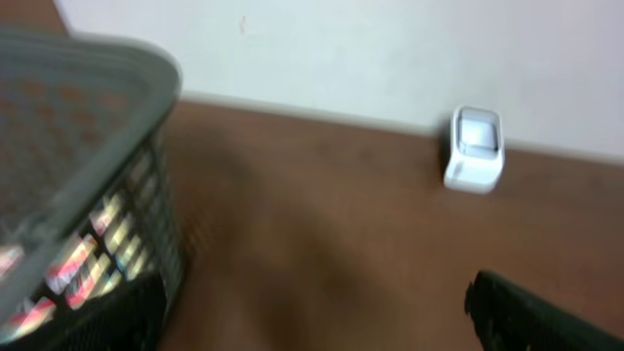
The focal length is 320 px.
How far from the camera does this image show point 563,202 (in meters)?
0.556

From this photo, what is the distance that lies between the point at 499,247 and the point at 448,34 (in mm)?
351

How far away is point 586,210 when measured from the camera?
0.548 meters

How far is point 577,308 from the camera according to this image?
421 millimetres

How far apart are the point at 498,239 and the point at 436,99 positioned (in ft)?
0.915

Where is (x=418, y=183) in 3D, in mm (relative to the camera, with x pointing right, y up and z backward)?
(182, -13, -556)

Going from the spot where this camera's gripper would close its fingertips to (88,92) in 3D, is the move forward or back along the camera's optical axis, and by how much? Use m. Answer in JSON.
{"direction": "forward", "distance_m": 0.167}

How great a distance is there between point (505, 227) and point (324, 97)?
40.0 centimetres

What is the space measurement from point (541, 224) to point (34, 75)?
2.222 feet

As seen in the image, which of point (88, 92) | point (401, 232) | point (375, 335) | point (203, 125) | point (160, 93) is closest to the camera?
point (160, 93)

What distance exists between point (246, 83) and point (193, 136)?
153 millimetres

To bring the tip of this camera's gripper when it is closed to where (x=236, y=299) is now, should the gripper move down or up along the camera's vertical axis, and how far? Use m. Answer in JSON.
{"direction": "down", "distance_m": 0.120}

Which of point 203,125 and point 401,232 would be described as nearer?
point 401,232

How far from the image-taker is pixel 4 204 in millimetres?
370

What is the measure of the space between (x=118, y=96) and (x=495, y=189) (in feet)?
1.898

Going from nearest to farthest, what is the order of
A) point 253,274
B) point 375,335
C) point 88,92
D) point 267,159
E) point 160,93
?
point 160,93, point 88,92, point 375,335, point 253,274, point 267,159

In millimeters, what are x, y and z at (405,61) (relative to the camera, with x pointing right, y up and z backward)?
(162, 205, -566)

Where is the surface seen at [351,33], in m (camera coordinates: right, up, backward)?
(0.063, 0.246, -0.544)

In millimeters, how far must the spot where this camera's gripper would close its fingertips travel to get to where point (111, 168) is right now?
126

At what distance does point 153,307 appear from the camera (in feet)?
0.303

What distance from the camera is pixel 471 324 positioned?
394 millimetres

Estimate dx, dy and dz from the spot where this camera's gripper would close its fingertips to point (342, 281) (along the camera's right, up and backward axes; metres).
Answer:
(0.038, -0.106, -0.324)

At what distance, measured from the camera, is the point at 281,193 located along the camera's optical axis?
51.4cm

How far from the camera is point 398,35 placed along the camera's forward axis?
1.760ft

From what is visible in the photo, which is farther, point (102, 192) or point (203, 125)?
point (203, 125)

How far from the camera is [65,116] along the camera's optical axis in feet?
0.934

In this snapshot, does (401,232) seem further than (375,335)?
Yes
